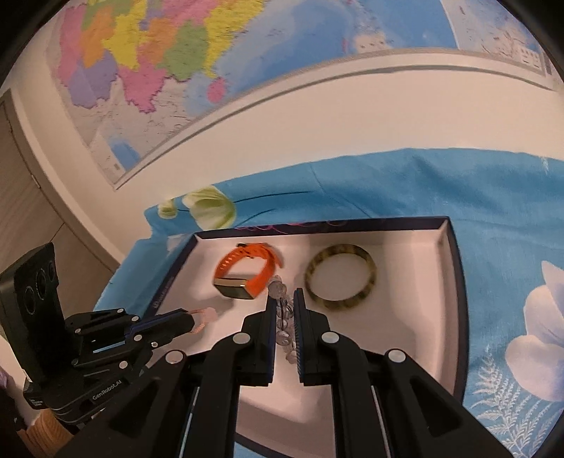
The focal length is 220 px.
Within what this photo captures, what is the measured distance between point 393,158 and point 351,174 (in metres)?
0.05

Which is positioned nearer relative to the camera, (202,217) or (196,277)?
(196,277)

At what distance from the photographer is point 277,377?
14.1 centimetres

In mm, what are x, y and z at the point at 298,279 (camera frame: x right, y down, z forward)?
(14, 33, 196)

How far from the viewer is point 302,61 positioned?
16.1 centimetres

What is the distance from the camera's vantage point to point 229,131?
258 mm

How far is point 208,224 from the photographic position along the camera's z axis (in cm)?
38.9

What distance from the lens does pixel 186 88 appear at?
21.5 centimetres

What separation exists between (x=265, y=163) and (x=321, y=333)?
9.77 inches

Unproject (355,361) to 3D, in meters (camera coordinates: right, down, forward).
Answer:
(0.025, 0.040, 0.064)

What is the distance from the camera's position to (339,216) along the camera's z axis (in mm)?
256

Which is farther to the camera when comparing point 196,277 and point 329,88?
point 196,277

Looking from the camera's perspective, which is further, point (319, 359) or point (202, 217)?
point (202, 217)

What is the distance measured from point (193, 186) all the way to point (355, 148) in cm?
28.8

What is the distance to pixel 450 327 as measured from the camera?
0.346 ft

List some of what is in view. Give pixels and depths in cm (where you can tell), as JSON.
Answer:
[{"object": "white tray", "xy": [405, 338], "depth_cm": 12.2}, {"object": "bracelet", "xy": [284, 319]}, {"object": "orange watch", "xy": [247, 273]}]

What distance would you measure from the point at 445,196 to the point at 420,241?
7.9cm

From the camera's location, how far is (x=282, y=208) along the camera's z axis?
0.29 metres
